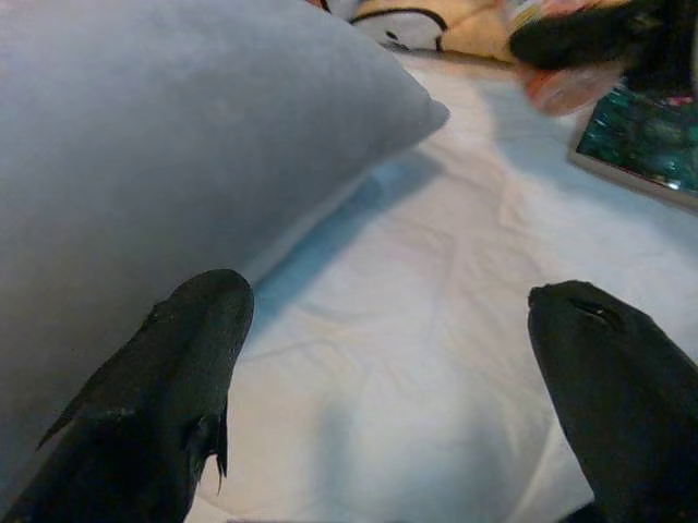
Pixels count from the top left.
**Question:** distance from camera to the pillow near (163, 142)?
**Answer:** Roughly 17.6 centimetres

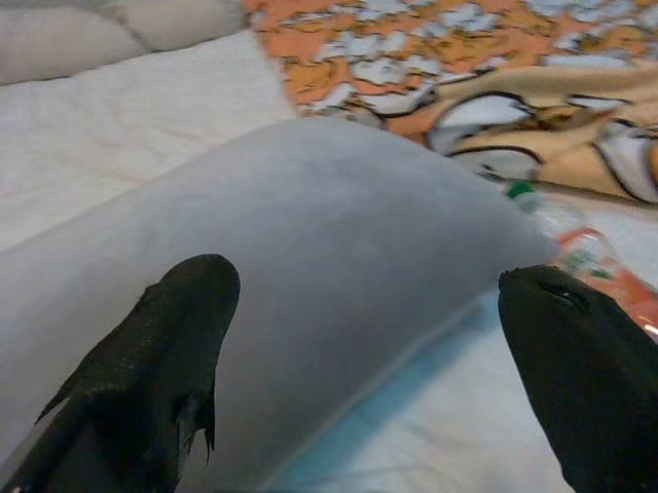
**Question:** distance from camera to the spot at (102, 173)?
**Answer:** Roughly 56.6 centimetres

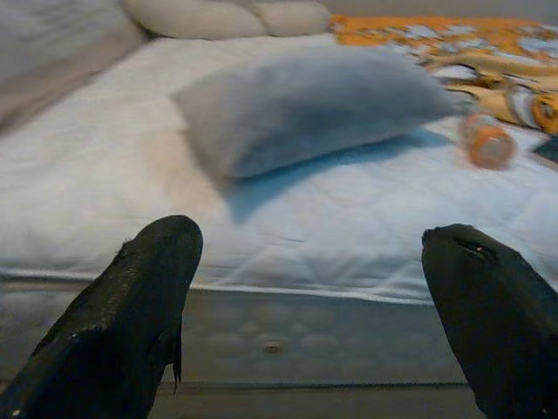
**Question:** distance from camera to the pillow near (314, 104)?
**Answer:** Roughly 46.3 centimetres

